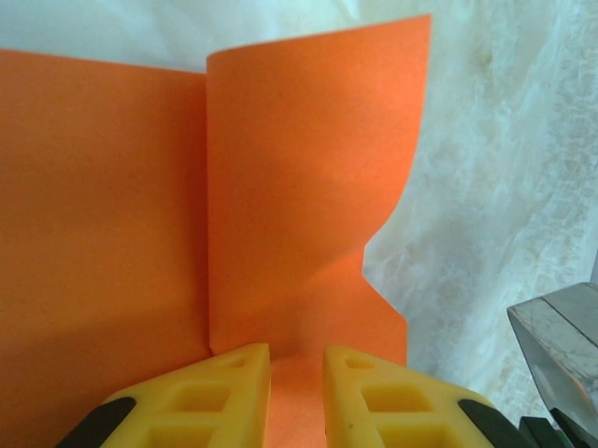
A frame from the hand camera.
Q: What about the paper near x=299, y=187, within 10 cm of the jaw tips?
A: yep
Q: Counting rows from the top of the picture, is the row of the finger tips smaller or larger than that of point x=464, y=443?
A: smaller
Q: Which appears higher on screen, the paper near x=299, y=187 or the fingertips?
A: the paper near x=299, y=187
